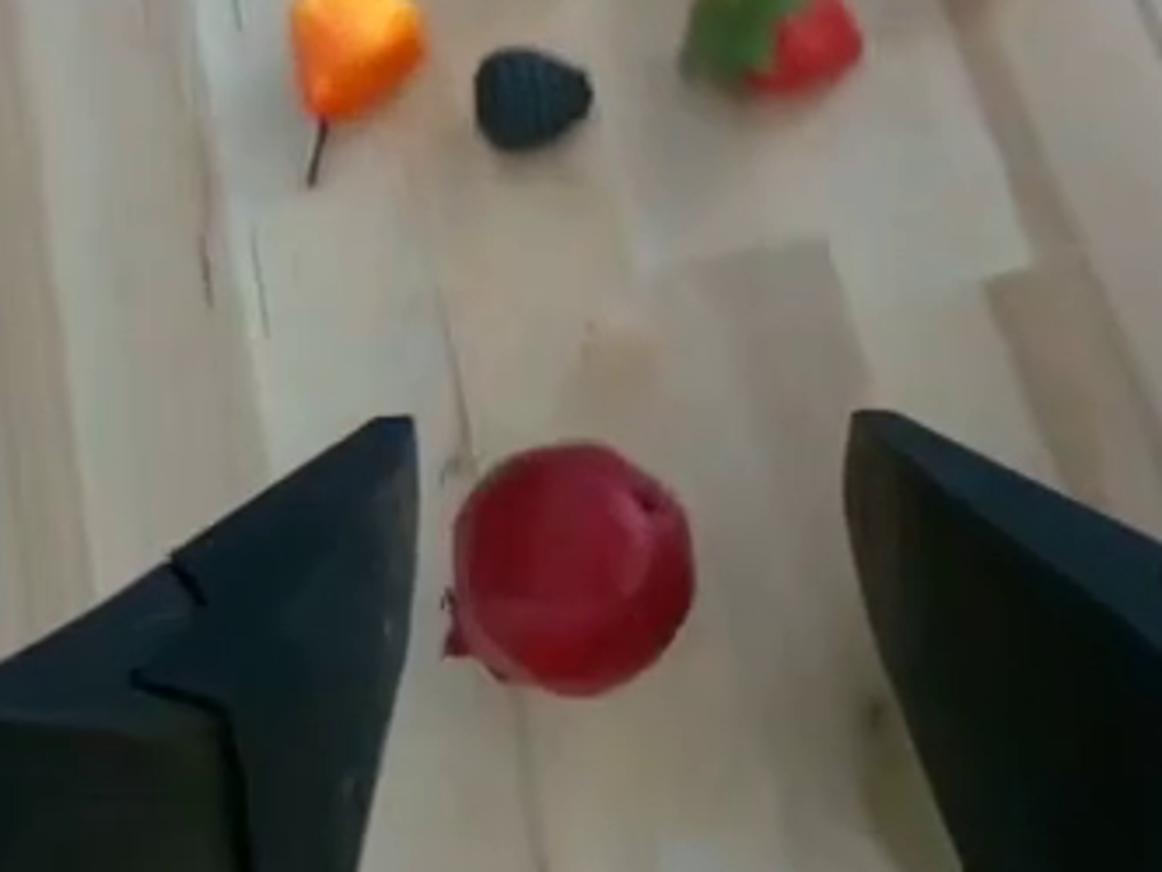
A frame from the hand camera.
Q: Width of the round red fruit greater than 8cm? True or false?
A: false
